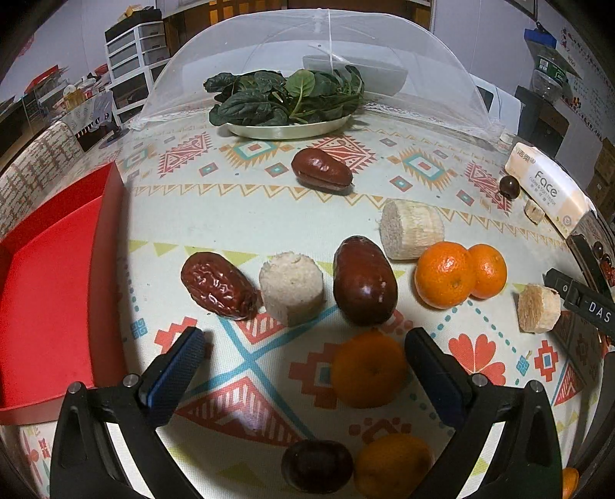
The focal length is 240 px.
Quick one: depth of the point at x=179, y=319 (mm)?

118mm.

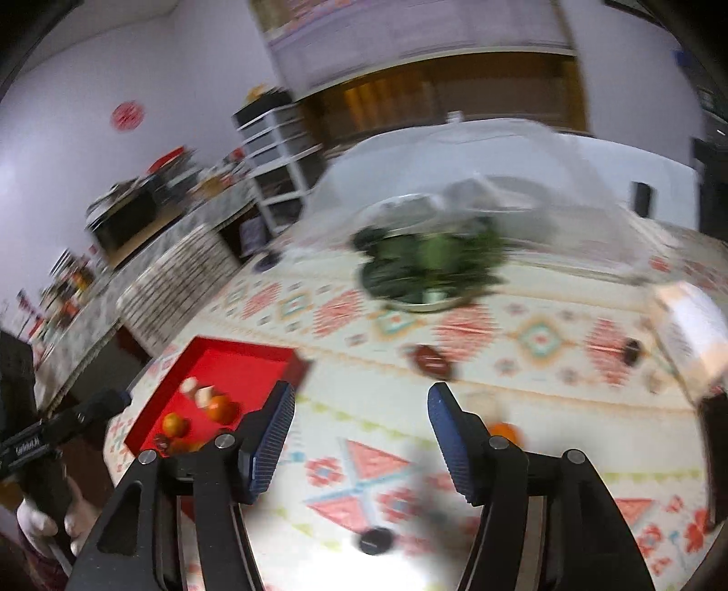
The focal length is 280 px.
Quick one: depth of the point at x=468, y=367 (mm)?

274mm.

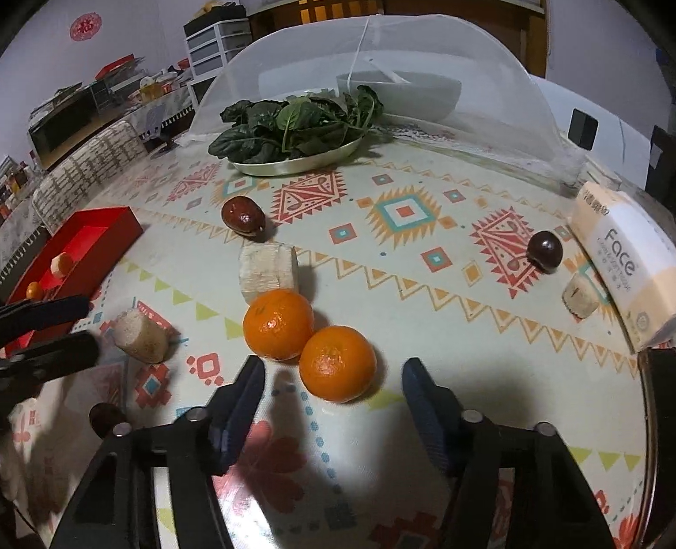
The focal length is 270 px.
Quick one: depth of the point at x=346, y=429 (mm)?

111mm.

